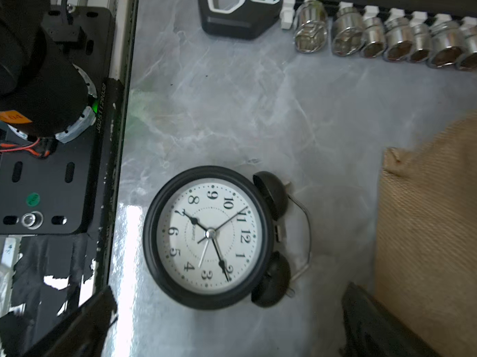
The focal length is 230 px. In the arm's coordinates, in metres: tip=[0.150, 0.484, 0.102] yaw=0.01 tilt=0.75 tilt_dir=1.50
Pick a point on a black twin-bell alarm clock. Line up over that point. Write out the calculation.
Black twin-bell alarm clock: at (209, 236)
Going straight down, the gripper lands at: (218, 282)
Gap right in the picture ≈ -0.007 m
Gap up in the picture ≈ 0.026 m
Picture right, in the arm's axes = (cos(yaw), sin(yaw)) = (cos(0.01), sin(0.01)) = (1.000, 0.010)
Picture up, in the arm's axes = (-sin(yaw), cos(yaw)) = (-0.010, 1.000)
Move = gap right × picture right + gap up × picture up = -0.007 × (1.000, 0.010) + 0.026 × (-0.010, 1.000) = (-0.007, 0.026) m
Target = tip + move = (0.150, 0.484) + (-0.007, 0.026) = (0.143, 0.510) m
Length of the move = √((-0.007)² + 0.026²) = 0.027 m
Lined up before moving (within 0.02 m)? 0.027 ≥ 0.02, so no
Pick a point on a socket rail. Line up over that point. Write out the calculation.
Socket rail: at (393, 38)
Going straight down, the gripper lands at: (218, 282)
Gap right in the picture ≈ 0.166 m
Gap up in the picture ≈ 0.199 m
Picture right, in the arm's axes = (cos(yaw), sin(yaw)) = (cos(0.01), sin(0.01)) = (1.000, 0.010)
Picture up, in the arm's axes = (-sin(yaw), cos(yaw)) = (-0.010, 1.000)
Move = gap right × picture right + gap up × picture up = 0.166 × (1.000, 0.010) + 0.199 × (-0.010, 1.000) = (0.164, 0.201) m
Target = tip + move = (0.150, 0.484) + (0.164, 0.201) = (0.314, 0.685) m
Length of the move = √(0.164² + 0.201²) = 0.259 m
Lined up before moving (within 0.02 m)? 0.259 ≥ 0.02, so no
